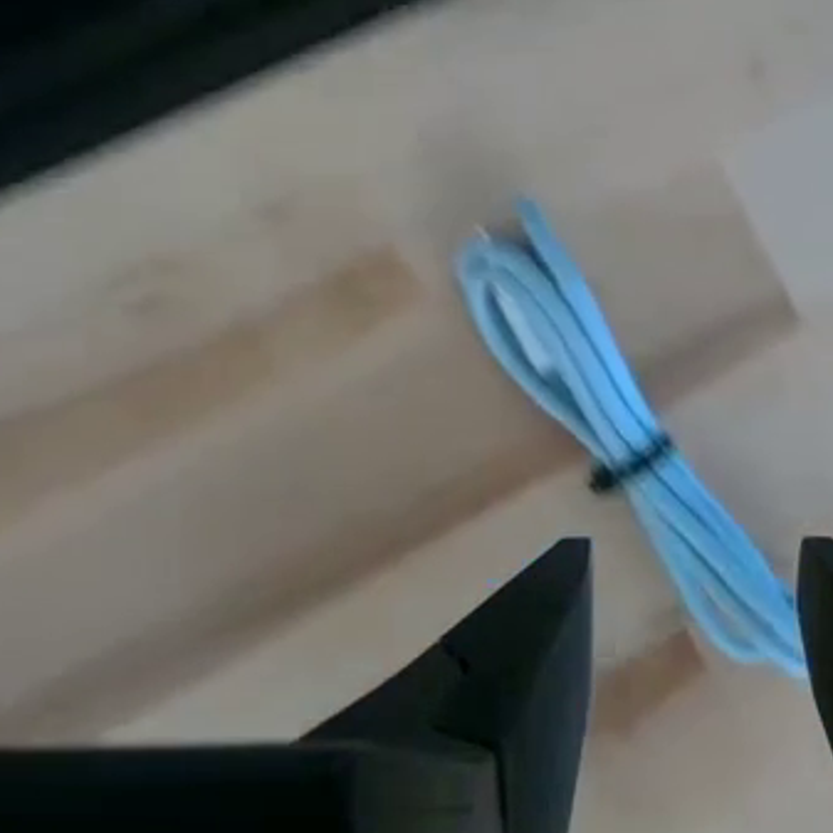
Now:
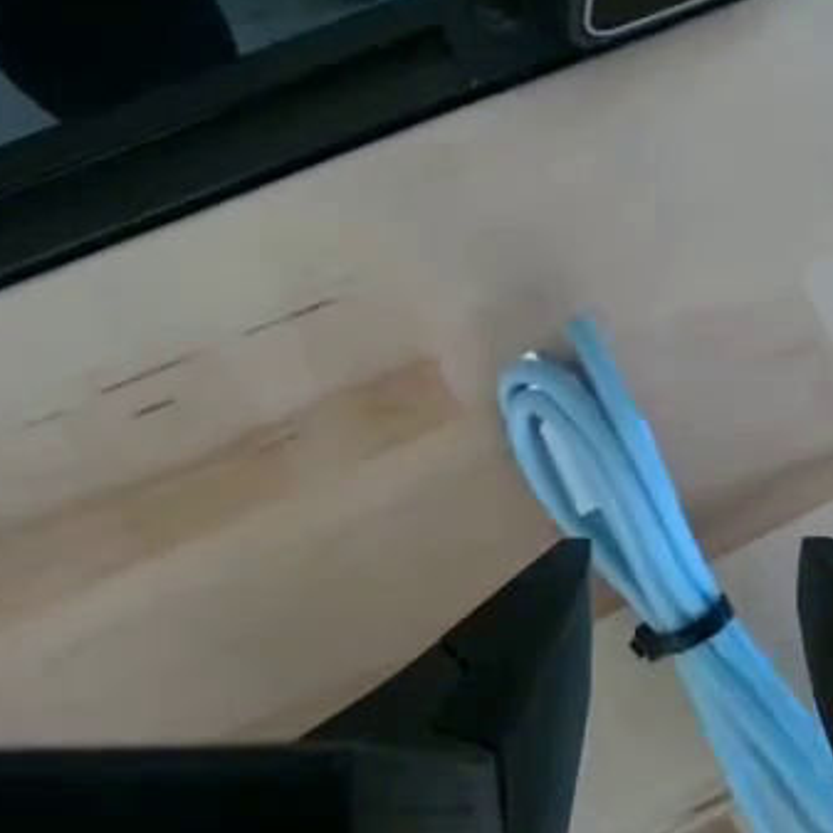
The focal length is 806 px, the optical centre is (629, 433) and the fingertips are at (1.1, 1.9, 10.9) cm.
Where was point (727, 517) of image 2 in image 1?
[667, 371]
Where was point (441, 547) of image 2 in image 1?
[416, 411]
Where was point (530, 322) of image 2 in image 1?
[478, 206]
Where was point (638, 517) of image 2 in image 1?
[589, 368]
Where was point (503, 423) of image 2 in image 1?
[461, 296]
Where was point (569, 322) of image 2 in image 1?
[517, 206]
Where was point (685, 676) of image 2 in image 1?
[637, 504]
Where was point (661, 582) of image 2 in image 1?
[612, 426]
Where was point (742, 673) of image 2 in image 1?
[686, 498]
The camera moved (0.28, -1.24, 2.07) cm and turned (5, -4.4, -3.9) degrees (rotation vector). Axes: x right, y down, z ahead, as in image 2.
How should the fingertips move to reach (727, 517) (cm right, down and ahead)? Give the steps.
Same point in image 1: (667, 371)
Lens distortion: small
Without the rotation = (667, 371) rotated by (-5, 4.4, 3.9) degrees = (731, 446)
Disparity in y = 446 - 517 = -71 px
Pixels from centre = 446 - 433 = 13 px
Depth = (focal length × move down - pixels from centre × move ahead) / disparity = (806 × (-1.24) - 13 × 2.07) / (-71) = (-999.44 - 26.91) / (-71) = -1026.35 / (-71) = 14.5 cm
Right of the camera = (x - centre x) × depth / focal length = (727 - 629) × 14.5 / 806 = 1.8 cm
Down from the camera = (y - centre y) × depth / focal length = (517 - 433) × 14.5 / 806 = 1.5 cm
Offset = (right, down, depth) - fingertips = (1.8, 1.5, 14.5) - (1.1, 1.9, 10.9) = (0.7, -0.4, 3.6) cm
Between the fingers? no
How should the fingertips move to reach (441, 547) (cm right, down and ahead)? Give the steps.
Same point in image 1: (416, 411)
Lens distortion: small
Without the rotation = (416, 411) rotated by (-5, 4.4, 3.9) degrees = (480, 469)
Disparity in y = 469 - 547 = -78 px
Pixels from centre = 469 - 433 = 36 px
Depth = (focal length × move down - pixels from centre × move ahead) / disparity = (806 × (-1.24) - 36 × 2.07) / (-78) = (-999.44 - 74.52) / (-78) = -1073.96 / (-78) = 13.8 cm
Right of the camera = (x - centre x) × depth / focal length = (441 - 629) × 13.8 / 806 = -3.2 cm
Down from the camera = (y - centre y) × depth / focal length = (547 - 433) × 13.8 / 806 = 2.0 cm
Offset = (right, down, depth) - fingertips = (-3.2, 2.0, 13.8) - (1.1, 1.9, 10.9) = (-4.3, 0.1, 2.9) cm
Between the fingers? no
